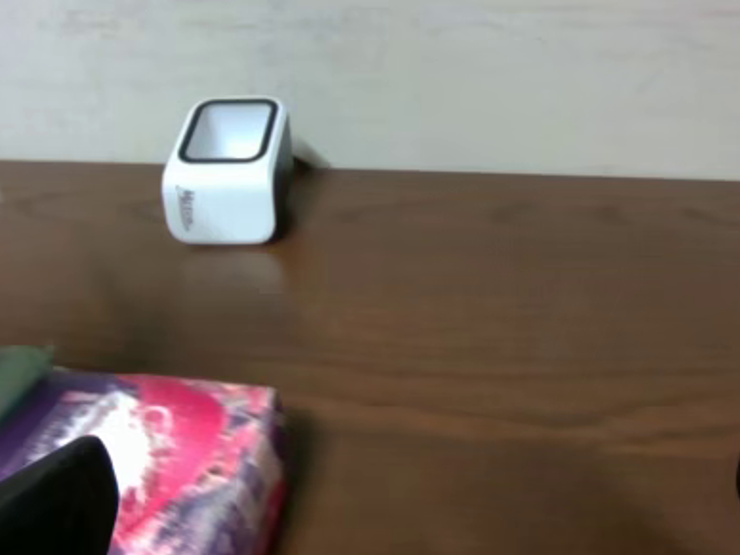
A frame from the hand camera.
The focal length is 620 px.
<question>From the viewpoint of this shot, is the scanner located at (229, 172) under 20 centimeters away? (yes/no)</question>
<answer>No</answer>
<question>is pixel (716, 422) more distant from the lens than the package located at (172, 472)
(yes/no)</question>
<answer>Yes</answer>
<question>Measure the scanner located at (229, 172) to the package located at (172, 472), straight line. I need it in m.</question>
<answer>It comes to 0.281 meters.</answer>
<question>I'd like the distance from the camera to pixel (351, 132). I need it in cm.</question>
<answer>The depth is 60.4 centimeters.</answer>
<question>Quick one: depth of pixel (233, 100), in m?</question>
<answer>Somewhere near 0.535 meters.</answer>
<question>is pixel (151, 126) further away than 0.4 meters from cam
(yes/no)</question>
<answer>Yes</answer>
